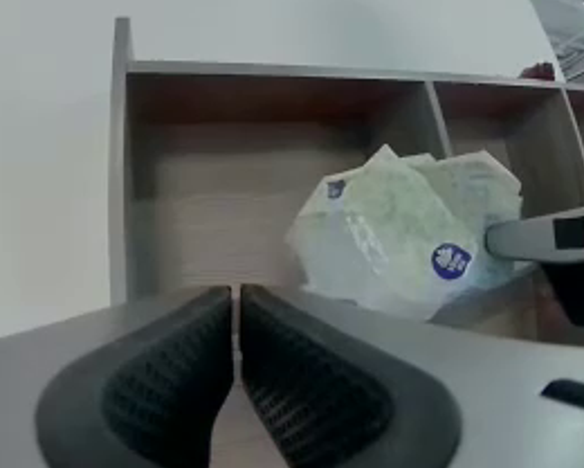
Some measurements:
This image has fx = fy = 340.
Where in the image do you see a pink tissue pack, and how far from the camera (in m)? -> Pink tissue pack not found.
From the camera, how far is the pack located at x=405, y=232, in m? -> 0.21 m.
